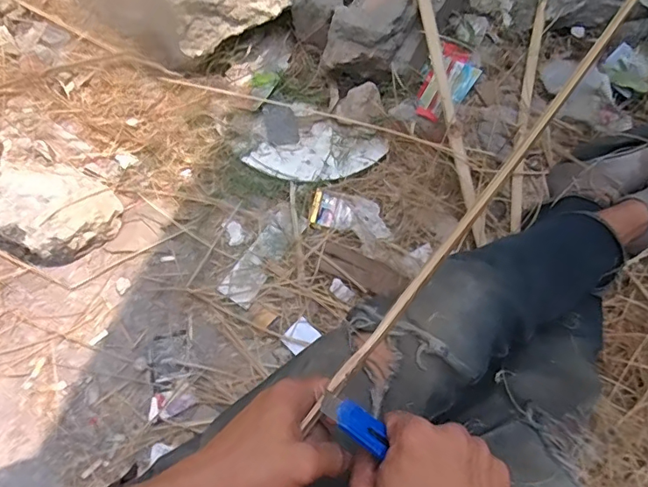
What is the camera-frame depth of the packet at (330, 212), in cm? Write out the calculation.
Edges: (309, 210), (353, 219)
True span across the line of sight ≈ 8.0 cm
Span in pixels = √((353 − 309)² + (219 − 210)²) = 45 px
Focal length ≈ 500 px
Depth = focal length × true span / span in pixels = 500 × 8.0 / 45 = 88.9 cm
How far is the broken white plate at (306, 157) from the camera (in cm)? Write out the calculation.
Edges: (241, 160), (388, 145)
True span across the line of sight ≈ 27.8 cm
Span in pixels = √((388 − 241)² + (160 − 145)²) = 148 px
Depth = focal length × true span / span in pixels = 500 × 27.8 / 148 = 93.9 cm
